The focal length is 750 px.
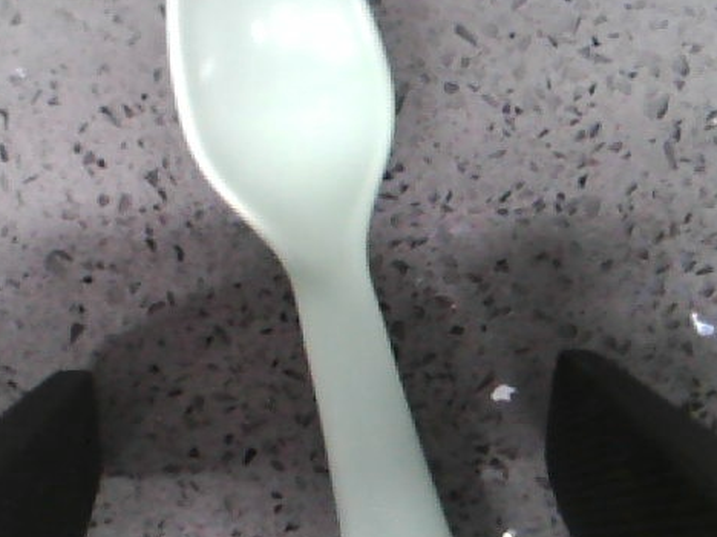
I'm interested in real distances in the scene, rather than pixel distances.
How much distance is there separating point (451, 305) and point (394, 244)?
1.5 centimetres

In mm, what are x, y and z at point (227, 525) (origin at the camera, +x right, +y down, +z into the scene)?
(-23, 45, 137)

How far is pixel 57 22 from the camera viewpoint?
0.124 m

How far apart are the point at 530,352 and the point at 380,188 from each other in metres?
0.039

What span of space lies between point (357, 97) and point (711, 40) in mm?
62

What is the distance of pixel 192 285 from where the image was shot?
13.2 centimetres

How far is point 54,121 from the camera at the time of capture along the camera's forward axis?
0.126m

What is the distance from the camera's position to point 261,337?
0.133 metres

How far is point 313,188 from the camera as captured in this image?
0.121m

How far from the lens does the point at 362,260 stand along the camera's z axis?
0.124 meters

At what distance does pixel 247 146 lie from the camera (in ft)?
0.392

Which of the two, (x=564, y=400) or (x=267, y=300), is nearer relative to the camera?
(x=564, y=400)

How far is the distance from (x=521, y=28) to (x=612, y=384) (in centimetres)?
6.0

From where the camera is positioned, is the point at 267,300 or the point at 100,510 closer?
the point at 100,510

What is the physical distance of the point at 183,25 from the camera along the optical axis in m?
0.116

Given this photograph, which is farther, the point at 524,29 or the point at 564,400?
the point at 524,29

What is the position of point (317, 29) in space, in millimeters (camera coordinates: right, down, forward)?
(-6, -37, 116)

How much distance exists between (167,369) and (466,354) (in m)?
0.052

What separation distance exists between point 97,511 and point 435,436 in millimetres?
58

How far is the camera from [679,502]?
8.5cm

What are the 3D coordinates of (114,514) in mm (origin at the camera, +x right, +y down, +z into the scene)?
(-43, 43, 136)
